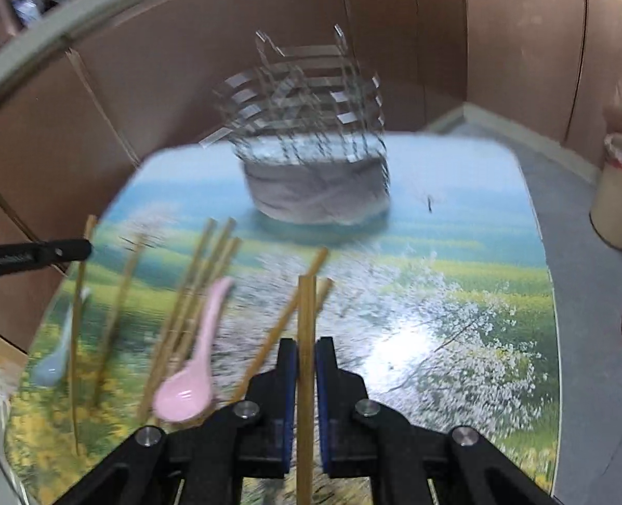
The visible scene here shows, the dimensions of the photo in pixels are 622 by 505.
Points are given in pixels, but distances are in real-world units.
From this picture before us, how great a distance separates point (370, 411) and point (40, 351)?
452 mm

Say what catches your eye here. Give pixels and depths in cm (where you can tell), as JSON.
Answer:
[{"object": "pink spoon", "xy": [194, 369], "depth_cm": 23.7}, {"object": "basket", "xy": [306, 135]}]

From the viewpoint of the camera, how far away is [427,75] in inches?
35.47

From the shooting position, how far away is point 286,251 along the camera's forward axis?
315mm

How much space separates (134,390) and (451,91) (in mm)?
1292

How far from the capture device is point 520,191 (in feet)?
0.986

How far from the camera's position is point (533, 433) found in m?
0.163

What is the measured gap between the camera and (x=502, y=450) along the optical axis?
0.534 ft

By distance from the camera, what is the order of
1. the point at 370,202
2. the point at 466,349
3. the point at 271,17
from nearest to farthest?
the point at 466,349
the point at 370,202
the point at 271,17

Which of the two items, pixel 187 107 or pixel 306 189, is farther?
pixel 187 107

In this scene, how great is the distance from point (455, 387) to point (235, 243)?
256mm

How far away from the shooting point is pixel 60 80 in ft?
1.117

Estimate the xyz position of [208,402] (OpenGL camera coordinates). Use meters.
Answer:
(-0.080, -0.116, -0.219)

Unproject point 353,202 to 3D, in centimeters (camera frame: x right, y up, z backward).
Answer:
(4.2, 5.0, -31.2)

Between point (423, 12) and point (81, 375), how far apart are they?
1152 mm

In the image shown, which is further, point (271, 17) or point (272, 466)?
point (271, 17)

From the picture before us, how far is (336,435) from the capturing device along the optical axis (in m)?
0.071

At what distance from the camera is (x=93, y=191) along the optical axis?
0.492 meters
